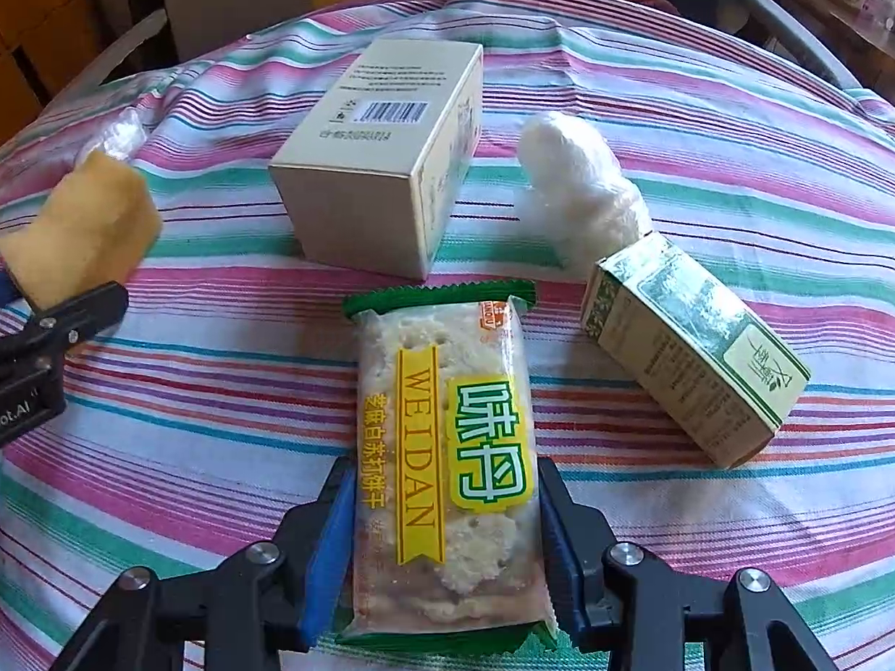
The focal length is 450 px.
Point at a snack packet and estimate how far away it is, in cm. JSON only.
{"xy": [447, 541], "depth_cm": 9.7}
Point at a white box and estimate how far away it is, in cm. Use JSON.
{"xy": [371, 169], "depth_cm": 12.0}
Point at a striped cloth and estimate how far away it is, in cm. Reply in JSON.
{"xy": [210, 418], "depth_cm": 13.9}
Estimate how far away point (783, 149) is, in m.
0.187
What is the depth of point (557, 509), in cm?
9.3
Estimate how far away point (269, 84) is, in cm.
24.0
